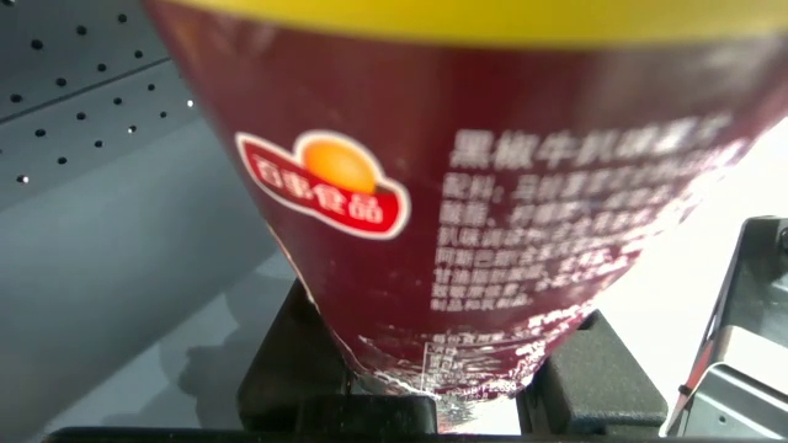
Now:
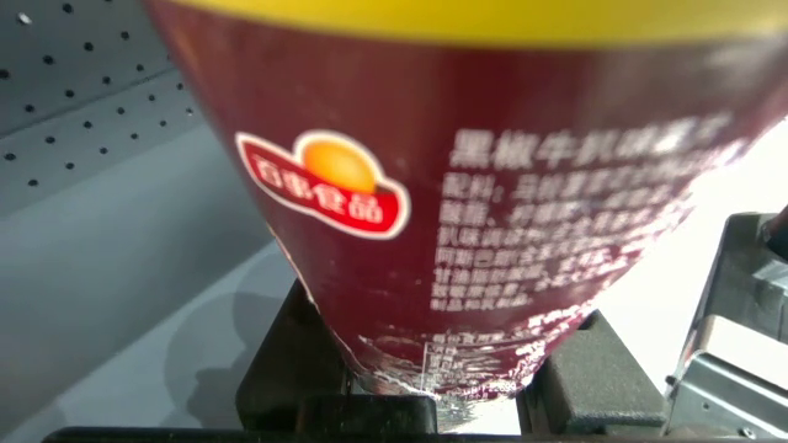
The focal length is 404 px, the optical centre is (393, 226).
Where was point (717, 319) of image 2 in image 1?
[734, 329]
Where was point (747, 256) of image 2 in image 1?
[766, 264]
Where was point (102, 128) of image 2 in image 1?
[98, 120]
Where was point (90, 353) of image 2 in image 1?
[86, 370]
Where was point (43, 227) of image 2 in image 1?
[34, 227]
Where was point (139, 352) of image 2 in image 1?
[139, 369]
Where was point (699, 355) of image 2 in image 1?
[716, 366]
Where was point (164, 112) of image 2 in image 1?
[164, 103]
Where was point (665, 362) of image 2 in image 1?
[680, 372]
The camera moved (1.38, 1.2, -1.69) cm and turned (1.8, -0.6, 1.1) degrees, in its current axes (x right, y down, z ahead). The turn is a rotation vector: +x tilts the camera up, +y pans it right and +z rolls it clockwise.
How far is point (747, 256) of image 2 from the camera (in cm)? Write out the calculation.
Match in image 1: (766, 264)
Lens distortion: small
With the camera's turn undone = (766, 264) rotated by (-1.8, 0.6, -1.1) degrees = (776, 270)
Disparity in x = 776 - 747 = 29 px
Pixels from centre = 776 - 393 = 383 px
Depth = (focal length · move right - pixels from centre · move ahead) / disparity = (404 · 1.38 - 383 · (-1.69)) / 29 = (557.52 - (-647.27)) / 29 = 1204.79 / 29 = 41.5 cm
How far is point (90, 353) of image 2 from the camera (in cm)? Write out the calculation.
Match in image 1: (86, 370)
Lens distortion: small
With the camera's turn undone = (86, 370) rotated by (-1.8, 0.6, -1.1) degrees = (92, 389)
Disparity in y = 389 - 353 = 36 px
Pixels from centre = 389 - 226 = 163 px
Depth = (focal length · move down - pixels from centre · move ahead) / disparity = (404 · 1.2 - 163 · (-1.69)) / 36 = (484.8 - (-275.47)) / 36 = 760.27 / 36 = 21.1 cm
